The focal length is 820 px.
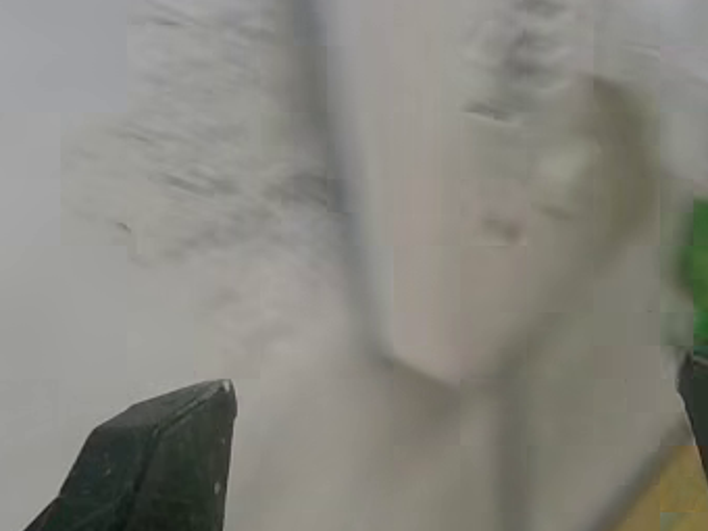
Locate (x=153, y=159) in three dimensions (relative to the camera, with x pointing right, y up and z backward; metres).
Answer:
(-0.038, 0.020, -0.159)

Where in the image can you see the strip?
(438, 96)

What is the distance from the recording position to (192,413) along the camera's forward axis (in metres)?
0.087

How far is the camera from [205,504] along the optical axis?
0.088 meters

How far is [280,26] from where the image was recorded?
165mm

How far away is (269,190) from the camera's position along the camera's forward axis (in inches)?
7.02

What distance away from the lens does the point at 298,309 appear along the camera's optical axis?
0.199 metres

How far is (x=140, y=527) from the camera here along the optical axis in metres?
0.070

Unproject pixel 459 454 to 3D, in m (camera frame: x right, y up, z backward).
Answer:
(0.034, -0.061, -0.259)

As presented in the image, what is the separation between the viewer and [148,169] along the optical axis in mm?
159

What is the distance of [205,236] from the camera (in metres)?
0.173

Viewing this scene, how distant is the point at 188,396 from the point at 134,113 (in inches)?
2.88

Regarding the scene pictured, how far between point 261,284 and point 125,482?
115mm
